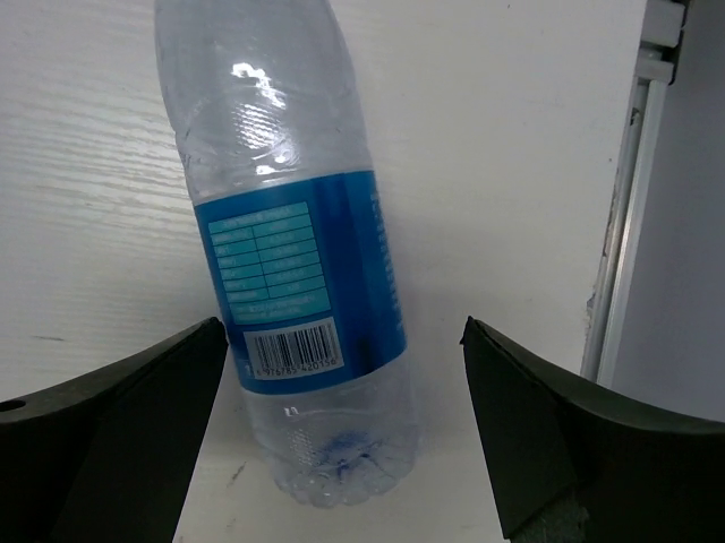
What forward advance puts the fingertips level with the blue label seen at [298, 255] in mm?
8 millimeters
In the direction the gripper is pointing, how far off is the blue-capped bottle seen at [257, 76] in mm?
51 millimeters
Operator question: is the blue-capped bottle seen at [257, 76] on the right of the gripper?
no
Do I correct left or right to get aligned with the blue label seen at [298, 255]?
left
